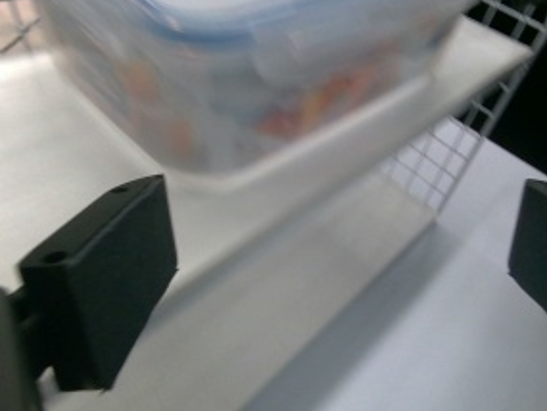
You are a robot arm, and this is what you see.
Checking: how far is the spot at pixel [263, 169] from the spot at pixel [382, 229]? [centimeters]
26.8 cm
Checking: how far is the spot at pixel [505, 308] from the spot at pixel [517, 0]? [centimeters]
27.4 cm
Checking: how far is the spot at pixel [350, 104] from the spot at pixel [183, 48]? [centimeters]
9.6 cm
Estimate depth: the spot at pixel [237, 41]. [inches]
4.4 in
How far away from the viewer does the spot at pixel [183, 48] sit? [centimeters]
11.1 cm
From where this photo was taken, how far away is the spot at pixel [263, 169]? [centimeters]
16.7 cm
